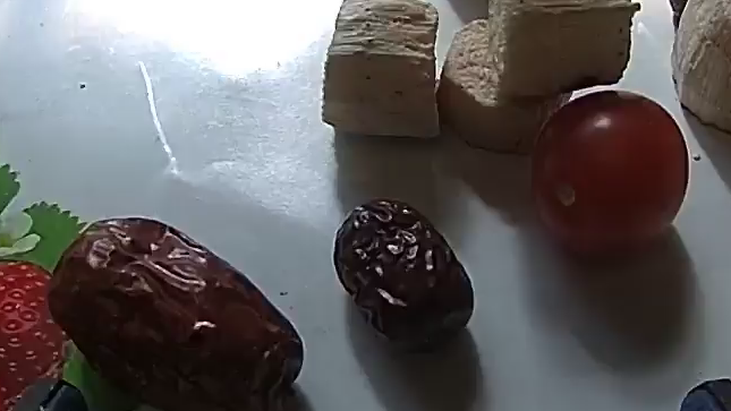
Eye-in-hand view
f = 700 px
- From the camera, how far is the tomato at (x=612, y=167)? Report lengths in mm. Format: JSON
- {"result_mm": 113}
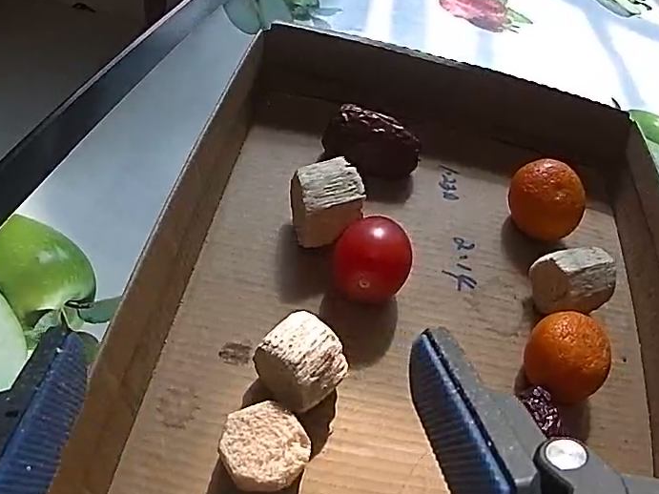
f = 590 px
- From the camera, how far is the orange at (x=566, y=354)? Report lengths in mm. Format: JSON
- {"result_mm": 171}
